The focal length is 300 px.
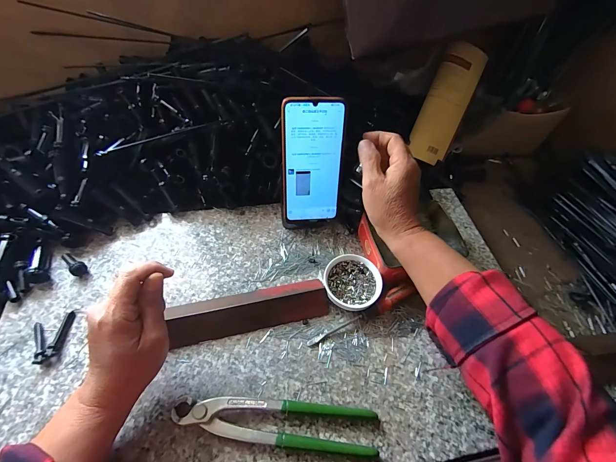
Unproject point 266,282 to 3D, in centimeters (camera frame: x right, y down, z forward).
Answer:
(-5.5, 6.8, 39.3)

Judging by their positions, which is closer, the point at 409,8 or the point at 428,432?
the point at 428,432

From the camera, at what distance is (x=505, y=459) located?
0.779 ft

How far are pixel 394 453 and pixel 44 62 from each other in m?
0.73

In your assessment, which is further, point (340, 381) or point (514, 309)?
point (340, 381)

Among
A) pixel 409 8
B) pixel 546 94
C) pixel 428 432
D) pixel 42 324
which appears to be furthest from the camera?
pixel 546 94

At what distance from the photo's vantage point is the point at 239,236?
1.420 feet

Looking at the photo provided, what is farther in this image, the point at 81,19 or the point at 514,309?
the point at 81,19

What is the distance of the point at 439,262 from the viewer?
29.3cm

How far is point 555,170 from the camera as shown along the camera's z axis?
1.987ft

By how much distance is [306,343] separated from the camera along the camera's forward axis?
35.0cm

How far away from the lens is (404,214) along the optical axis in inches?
12.29

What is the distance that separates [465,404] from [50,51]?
0.77 m

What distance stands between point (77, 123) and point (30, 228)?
6.32 inches

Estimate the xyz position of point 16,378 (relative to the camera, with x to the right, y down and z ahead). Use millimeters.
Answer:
(-304, 153, 310)

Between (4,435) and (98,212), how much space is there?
0.839 ft

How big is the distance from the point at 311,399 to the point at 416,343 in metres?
0.14

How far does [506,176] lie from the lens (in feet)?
1.97

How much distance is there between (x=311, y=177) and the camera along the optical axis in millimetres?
396

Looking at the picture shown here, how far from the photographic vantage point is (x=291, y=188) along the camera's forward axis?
39.9 cm

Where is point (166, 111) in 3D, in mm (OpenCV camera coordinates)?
(-204, -172, 429)

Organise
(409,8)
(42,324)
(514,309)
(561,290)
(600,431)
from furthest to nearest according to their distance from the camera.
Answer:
(561,290)
(409,8)
(42,324)
(514,309)
(600,431)

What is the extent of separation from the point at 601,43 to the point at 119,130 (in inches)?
31.44
